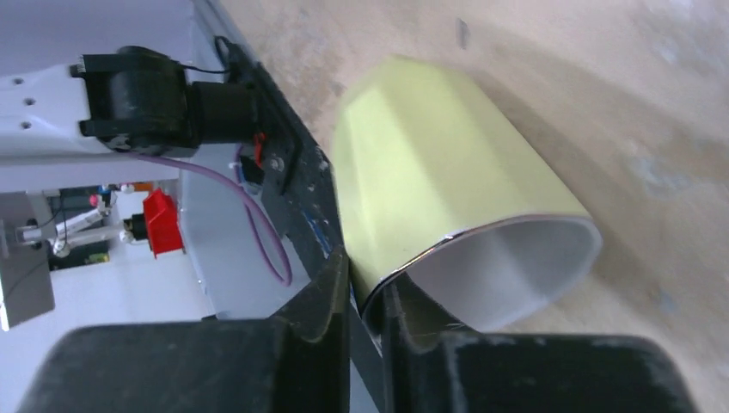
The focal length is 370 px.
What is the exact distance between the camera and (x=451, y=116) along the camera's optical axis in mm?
127

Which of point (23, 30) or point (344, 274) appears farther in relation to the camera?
point (23, 30)

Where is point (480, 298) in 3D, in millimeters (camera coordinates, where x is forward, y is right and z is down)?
(163, 48, 38)

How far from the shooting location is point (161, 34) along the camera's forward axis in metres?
0.565

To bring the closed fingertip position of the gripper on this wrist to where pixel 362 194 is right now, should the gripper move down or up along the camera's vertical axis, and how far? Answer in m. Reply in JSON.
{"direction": "up", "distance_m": 0.032}

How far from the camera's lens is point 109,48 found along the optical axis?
1.785ft

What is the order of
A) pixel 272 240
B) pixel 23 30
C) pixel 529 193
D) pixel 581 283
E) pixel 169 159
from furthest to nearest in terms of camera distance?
pixel 23 30, pixel 272 240, pixel 169 159, pixel 581 283, pixel 529 193

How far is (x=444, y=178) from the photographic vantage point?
110 mm

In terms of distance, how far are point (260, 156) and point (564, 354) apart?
16.01 inches

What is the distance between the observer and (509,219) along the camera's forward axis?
0.329 ft

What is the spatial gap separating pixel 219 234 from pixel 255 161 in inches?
9.29

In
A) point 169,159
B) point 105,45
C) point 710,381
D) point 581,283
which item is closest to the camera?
point 710,381

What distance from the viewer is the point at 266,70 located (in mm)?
392

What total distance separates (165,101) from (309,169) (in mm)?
135

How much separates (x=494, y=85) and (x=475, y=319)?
112mm

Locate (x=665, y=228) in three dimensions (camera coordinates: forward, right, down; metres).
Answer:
(0.135, 0.108, 0.006)

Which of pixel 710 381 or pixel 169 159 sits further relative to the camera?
pixel 169 159

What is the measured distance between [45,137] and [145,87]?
8.5 cm

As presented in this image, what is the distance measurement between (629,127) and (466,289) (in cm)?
9.0

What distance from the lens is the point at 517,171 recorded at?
4.50 inches

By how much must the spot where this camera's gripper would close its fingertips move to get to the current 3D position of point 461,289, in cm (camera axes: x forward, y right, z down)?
(1.5, 4.1, 0.8)

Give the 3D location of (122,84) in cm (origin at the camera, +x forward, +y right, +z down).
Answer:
(30.3, -20.4, -10.4)

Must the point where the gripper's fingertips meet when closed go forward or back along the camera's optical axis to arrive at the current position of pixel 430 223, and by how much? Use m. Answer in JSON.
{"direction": "back", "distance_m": 0.044}

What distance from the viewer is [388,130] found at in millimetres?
130

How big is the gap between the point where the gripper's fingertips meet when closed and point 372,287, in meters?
0.040

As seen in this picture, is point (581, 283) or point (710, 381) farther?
point (581, 283)

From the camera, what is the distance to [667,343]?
0.139m
